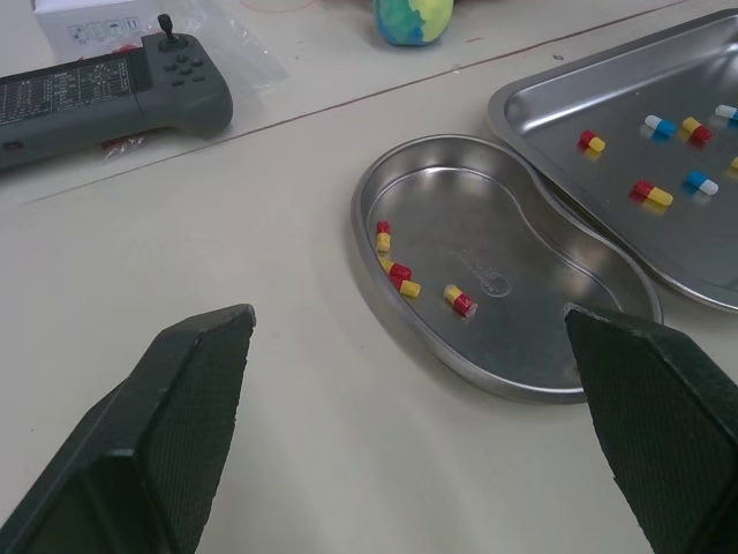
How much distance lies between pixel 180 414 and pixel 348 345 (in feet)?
0.483

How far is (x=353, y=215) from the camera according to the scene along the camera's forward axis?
0.238 m

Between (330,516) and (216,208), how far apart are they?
0.183 metres

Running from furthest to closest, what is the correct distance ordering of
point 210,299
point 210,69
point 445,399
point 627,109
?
point 627,109
point 210,69
point 210,299
point 445,399

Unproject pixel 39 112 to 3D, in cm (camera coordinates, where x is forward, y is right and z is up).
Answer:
(27.1, -20.2, 10.1)

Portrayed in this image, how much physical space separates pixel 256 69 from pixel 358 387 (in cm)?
27.7

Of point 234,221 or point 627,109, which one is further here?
point 627,109

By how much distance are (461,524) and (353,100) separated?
288mm

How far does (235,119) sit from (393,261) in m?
0.175

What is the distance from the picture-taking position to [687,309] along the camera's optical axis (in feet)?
0.721

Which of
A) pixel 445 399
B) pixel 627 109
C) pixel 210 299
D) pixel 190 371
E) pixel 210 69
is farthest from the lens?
pixel 627 109

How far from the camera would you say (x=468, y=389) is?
19.8cm

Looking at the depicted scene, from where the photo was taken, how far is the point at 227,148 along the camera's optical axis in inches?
12.07

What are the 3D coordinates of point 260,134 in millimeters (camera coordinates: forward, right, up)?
(315, -78, 101)

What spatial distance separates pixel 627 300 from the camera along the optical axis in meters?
0.216

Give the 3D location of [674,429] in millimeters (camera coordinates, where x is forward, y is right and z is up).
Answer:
(66, 44, -22)

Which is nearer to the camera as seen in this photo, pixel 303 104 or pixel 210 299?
pixel 210 299

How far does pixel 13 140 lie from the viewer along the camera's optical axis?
0.265 meters

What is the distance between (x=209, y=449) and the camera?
0.248ft

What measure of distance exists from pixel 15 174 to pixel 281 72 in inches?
7.96

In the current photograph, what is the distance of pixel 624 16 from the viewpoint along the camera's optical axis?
1.358 feet

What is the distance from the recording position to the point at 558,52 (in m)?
0.378

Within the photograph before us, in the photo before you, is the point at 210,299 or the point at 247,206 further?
the point at 247,206
